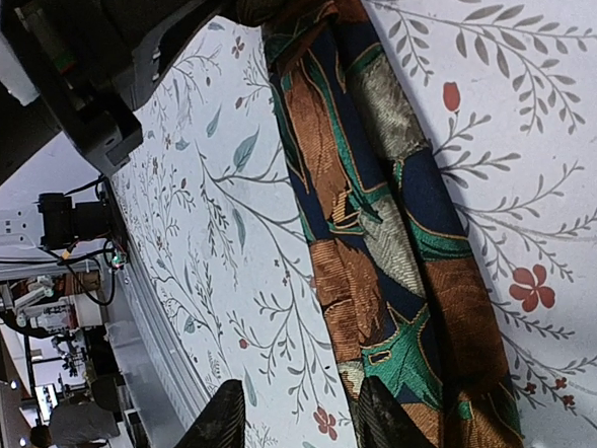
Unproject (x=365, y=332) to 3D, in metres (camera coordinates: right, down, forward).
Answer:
(0.024, 0.039, 0.118)

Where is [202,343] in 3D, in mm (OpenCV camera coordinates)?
(-79, 99, 268)

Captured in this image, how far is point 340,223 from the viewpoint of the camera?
124mm

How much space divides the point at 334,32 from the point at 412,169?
0.205 ft

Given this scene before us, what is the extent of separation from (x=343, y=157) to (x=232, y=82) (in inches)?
4.49

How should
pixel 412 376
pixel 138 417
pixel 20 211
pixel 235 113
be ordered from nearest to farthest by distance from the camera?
pixel 412 376, pixel 235 113, pixel 20 211, pixel 138 417

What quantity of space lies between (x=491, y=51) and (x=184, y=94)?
232mm

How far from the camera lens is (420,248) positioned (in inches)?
4.08

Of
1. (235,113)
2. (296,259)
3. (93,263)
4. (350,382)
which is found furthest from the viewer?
(93,263)

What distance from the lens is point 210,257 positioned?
23.7 cm

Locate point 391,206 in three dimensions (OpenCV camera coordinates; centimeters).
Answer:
(2.9, -0.6, 10.7)

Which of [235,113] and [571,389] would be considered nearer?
[571,389]

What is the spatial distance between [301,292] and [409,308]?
6.8 cm

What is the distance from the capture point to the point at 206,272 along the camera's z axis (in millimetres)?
245

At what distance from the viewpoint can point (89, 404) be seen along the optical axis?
203.0 cm

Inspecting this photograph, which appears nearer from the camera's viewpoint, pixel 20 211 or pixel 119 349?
pixel 20 211

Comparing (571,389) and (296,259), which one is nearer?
(571,389)

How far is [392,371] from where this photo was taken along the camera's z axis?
0.354 ft

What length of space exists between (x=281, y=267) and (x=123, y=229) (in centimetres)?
38.1

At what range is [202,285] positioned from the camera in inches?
9.96

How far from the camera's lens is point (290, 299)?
169 mm

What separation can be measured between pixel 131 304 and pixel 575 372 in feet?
1.733

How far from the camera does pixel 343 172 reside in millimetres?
119
